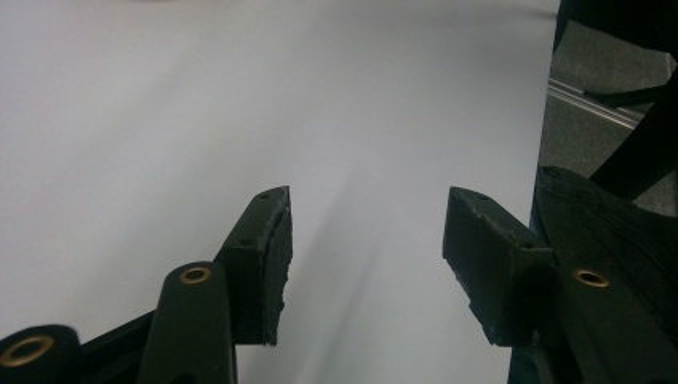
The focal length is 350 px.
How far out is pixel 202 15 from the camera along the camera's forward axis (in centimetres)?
25.8

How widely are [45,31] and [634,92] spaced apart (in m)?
1.51

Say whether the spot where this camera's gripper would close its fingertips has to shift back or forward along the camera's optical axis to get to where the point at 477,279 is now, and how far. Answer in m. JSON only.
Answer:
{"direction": "back", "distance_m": 0.030}

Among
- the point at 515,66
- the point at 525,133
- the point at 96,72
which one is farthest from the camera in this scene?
the point at 515,66

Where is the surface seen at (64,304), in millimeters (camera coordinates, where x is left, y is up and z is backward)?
(124, -51, -156)

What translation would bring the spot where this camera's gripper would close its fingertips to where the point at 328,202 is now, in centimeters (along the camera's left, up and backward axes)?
(1.6, 0.2, -8.6)

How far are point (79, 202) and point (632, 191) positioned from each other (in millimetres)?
559

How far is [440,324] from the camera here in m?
0.18

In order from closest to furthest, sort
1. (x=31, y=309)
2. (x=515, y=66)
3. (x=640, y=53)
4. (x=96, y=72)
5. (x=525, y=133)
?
(x=31, y=309) → (x=96, y=72) → (x=525, y=133) → (x=515, y=66) → (x=640, y=53)

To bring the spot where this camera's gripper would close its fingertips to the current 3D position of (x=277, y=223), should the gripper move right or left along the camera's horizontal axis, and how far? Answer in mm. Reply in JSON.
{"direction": "left", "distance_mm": 25}

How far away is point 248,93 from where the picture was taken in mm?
229

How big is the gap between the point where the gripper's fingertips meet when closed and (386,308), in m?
0.08

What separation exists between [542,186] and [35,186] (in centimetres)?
37.9

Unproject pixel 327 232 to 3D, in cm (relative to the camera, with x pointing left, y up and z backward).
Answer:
(0.7, -2.2, -19.0)

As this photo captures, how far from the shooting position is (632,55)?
4.510 feet

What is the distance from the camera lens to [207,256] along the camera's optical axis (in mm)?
175

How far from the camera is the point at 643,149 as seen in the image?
0.39 m

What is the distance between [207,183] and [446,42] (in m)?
0.22

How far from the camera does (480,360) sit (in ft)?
0.56

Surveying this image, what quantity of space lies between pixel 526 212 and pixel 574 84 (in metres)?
1.33

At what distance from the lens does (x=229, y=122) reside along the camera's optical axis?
21.6 centimetres

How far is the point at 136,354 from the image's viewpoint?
0.06 meters

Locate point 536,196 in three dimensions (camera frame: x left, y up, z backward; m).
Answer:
(-0.184, -0.003, -0.322)

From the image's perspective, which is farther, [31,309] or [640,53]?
[640,53]

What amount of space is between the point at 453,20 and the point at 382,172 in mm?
176

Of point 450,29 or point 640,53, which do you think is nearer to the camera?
point 450,29
